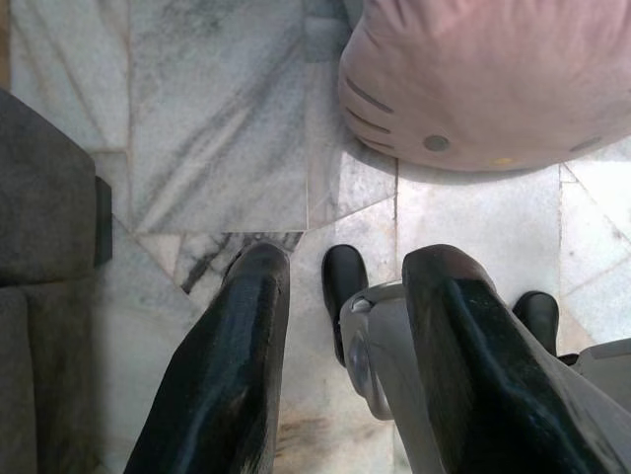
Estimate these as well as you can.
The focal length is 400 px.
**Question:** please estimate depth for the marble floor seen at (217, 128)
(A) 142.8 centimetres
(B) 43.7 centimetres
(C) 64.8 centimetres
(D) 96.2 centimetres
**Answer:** C

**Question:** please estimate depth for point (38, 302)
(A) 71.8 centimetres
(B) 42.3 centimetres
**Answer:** B

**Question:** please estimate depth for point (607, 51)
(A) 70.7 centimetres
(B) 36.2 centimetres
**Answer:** B

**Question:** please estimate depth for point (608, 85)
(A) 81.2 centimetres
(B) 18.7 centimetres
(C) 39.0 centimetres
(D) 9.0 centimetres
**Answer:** C

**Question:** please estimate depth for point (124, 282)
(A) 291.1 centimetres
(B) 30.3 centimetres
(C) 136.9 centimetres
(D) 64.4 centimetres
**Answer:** D

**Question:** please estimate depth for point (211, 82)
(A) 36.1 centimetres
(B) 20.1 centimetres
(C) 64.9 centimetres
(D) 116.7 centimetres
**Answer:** C

